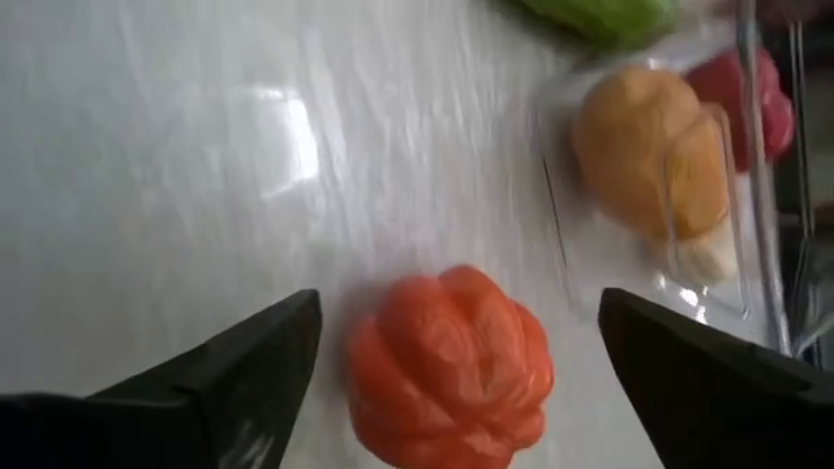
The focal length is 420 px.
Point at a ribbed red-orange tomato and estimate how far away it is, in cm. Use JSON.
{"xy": [450, 371], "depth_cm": 14.1}
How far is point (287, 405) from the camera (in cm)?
8.6
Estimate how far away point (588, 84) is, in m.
0.249
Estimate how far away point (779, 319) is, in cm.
37.1
